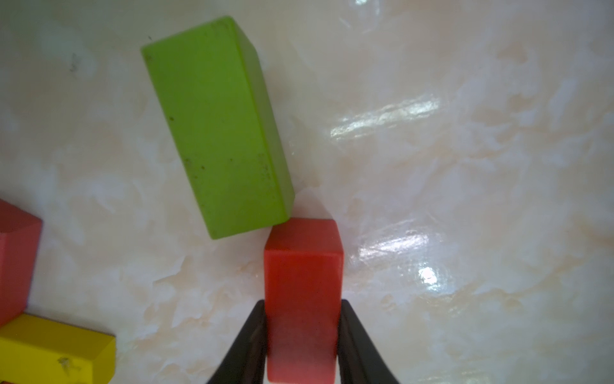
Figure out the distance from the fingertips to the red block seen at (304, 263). I'd put it at 3.2 cm.
